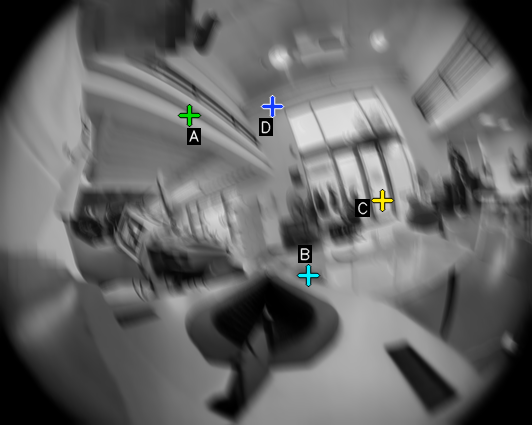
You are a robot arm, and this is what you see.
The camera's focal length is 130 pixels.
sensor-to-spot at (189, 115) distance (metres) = 1.24
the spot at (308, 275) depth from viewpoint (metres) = 0.58
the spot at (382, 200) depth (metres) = 3.05
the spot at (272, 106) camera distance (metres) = 3.72
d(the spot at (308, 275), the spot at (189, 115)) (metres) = 2.11
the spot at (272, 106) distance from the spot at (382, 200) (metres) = 4.80
